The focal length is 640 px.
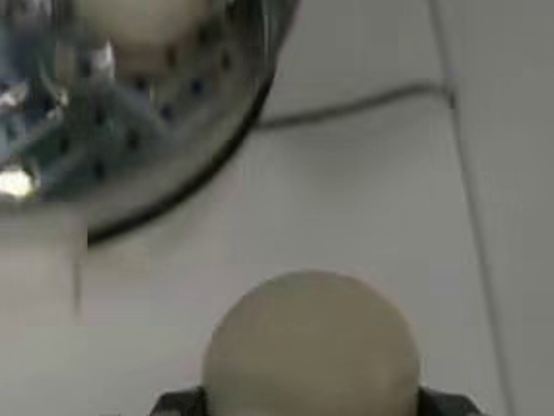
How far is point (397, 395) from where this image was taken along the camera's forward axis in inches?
8.75

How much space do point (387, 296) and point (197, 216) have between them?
6.70 inches

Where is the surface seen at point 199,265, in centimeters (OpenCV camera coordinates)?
(-6.2, 4.6, 50.4)

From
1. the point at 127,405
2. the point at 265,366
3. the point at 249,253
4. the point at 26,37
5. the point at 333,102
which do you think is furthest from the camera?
the point at 333,102

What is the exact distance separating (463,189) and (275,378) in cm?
40.3

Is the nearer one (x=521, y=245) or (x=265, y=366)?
(x=265, y=366)

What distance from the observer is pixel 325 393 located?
216 mm

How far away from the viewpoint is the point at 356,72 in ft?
2.00

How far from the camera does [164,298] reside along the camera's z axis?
0.49 m

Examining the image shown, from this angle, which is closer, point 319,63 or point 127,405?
point 127,405

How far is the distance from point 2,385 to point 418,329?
321mm

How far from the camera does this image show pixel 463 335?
0.53 meters

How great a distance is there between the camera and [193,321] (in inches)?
19.16

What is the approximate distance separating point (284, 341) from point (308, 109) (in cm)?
38.2

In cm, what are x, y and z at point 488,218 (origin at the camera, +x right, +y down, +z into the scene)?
(18.7, 1.0, 56.0)

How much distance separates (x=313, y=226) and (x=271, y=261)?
1.94 inches

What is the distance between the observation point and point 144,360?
468mm

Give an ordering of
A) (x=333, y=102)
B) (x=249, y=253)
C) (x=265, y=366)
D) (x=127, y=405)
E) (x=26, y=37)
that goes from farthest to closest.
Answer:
(x=333, y=102) > (x=249, y=253) > (x=127, y=405) > (x=26, y=37) > (x=265, y=366)

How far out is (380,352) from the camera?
225mm

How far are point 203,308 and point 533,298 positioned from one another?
28.6cm

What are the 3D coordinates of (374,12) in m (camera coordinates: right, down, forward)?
(0.096, -0.192, 0.643)

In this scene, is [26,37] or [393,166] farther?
[393,166]

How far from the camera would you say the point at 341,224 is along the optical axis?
21.32 inches
